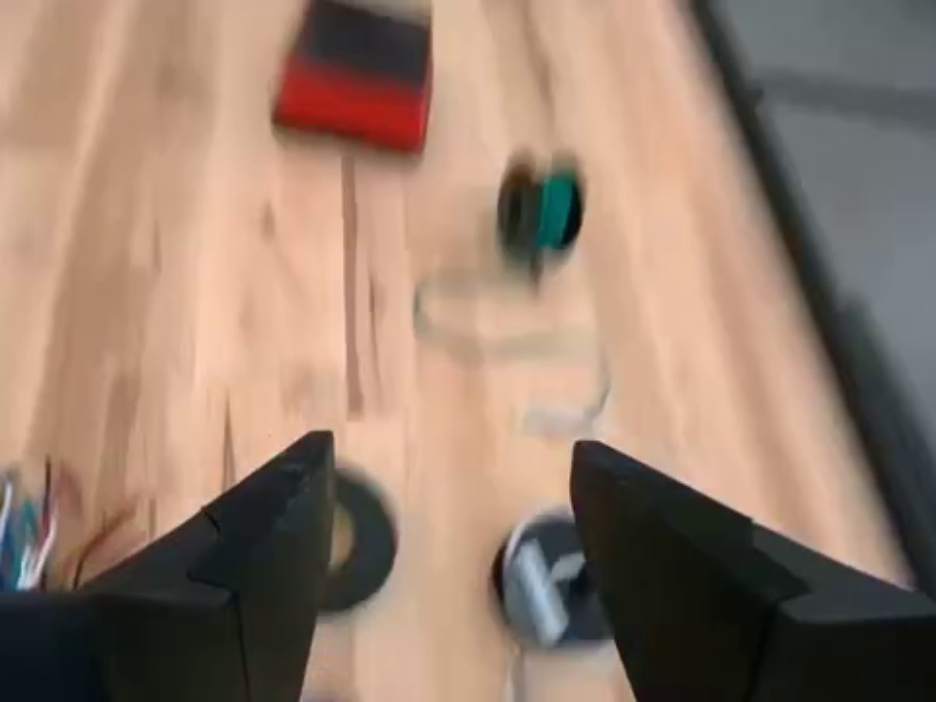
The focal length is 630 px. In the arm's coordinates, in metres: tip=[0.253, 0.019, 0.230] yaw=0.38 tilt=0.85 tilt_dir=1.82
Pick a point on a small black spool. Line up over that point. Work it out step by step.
Small black spool: at (359, 574)
Going straight down, the gripper lands at: (350, 602)
Gap right in the image ≈ 0.003 m
Gap up in the image ≈ 0.014 m
Image right, in the arm's axes = (cos(yaw), sin(yaw)) = (cos(0.38), sin(0.38)) = (0.929, 0.371)
Image up, in the arm's axes = (-sin(yaw), cos(yaw)) = (-0.371, 0.929)
Move = gap right × image right + gap up × image up = 0.003 × (0.929, 0.371) + 0.014 × (-0.371, 0.929) = (-0.002, 0.014) m
New position = tip + move = (0.253, 0.019) + (-0.002, 0.014) = (0.251, 0.033) m
Distance to move = √((-0.002)² + 0.014²) = 0.014 m
Lined up already (within 0.02 m)? 0.014 < 0.02, so yes
